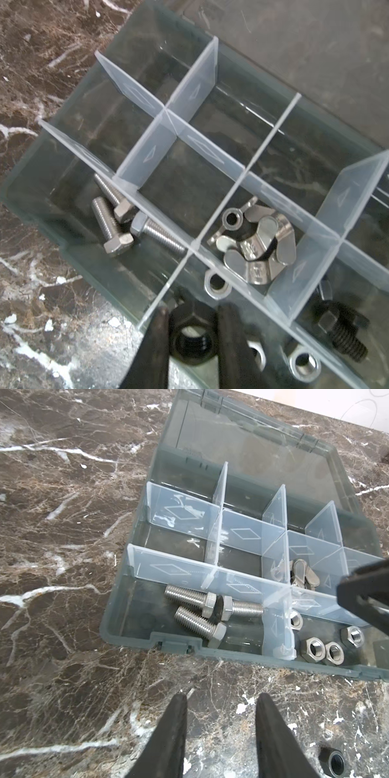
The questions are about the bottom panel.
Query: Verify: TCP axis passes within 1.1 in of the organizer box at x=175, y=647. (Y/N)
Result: N
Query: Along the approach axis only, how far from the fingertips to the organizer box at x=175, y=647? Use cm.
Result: 7 cm ahead.
